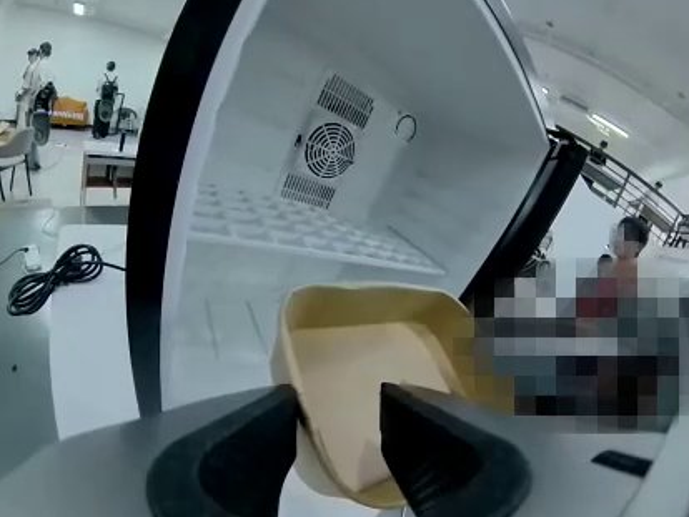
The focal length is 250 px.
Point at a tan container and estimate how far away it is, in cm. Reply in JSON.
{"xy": [345, 341], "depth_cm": 14.3}
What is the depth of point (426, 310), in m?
0.171
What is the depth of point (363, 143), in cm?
37.2
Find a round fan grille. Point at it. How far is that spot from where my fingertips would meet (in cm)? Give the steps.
Where the fingertips would meet: at (355, 377), depth ~ 11.0 cm
Round fan grille: at (330, 143), depth ~ 33.3 cm
Ahead = object depth - fingertip depth = 33.3 - 11.0 = 22.3 cm
Right of the fingertips ~ -1.9 cm
Down from the fingertips ~ -22.0 cm
Total distance = sqrt(ahead**2 + right**2 + down**2) = sqrt(22.3**2 + (-1.9)**2 + (-22.0)**2) = 31.4 cm
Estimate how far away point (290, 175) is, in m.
0.344
